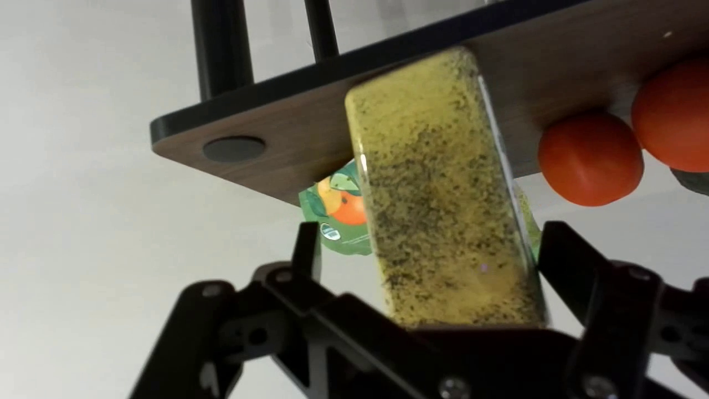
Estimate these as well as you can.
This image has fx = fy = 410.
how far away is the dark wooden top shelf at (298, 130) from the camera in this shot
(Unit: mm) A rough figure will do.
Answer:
213
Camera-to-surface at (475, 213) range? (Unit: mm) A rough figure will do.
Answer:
151
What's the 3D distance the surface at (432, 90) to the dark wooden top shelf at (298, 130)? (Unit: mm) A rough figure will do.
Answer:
80
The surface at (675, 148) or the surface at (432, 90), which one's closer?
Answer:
surface at (432, 90)
